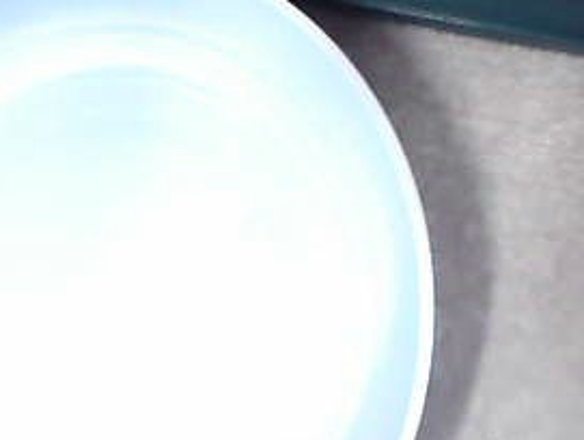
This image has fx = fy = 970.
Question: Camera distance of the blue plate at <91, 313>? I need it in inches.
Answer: Around 11.1 inches

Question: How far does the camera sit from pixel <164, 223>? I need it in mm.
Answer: Around 280 millimetres

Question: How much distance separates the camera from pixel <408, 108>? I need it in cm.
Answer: Around 26.5 centimetres

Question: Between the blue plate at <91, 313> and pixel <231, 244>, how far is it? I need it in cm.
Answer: Around 4.7 centimetres

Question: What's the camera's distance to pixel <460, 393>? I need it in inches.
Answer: Around 9.9 inches

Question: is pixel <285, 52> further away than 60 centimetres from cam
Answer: Nope

